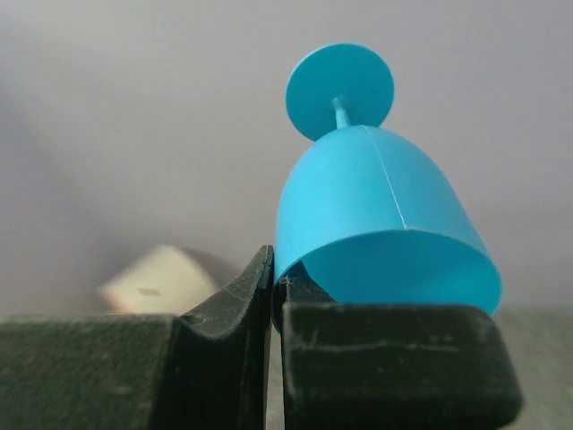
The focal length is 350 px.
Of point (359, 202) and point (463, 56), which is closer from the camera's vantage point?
point (359, 202)

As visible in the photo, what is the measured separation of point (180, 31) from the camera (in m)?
0.52

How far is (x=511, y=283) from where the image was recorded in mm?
704

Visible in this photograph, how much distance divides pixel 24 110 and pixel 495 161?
880 mm

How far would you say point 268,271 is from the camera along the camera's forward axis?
0.12 metres

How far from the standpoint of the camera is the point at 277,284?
10.5cm

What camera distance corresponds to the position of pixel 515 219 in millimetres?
596

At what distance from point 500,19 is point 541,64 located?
80 mm

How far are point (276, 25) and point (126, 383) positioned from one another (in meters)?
0.52

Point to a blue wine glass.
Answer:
(377, 215)

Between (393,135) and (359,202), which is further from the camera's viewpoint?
(393,135)

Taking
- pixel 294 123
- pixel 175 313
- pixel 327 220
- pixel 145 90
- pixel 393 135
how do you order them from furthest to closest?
pixel 175 313 → pixel 145 90 → pixel 294 123 → pixel 393 135 → pixel 327 220

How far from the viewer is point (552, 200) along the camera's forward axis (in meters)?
0.55

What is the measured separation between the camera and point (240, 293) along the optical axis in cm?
9.3

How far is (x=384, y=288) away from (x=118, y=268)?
0.97 meters

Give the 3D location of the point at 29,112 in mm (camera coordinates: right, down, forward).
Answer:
(-534, -203, 706)

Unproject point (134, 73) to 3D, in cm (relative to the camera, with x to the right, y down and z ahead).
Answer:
(-26.6, -23.2, 58.6)

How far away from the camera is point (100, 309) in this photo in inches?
35.81
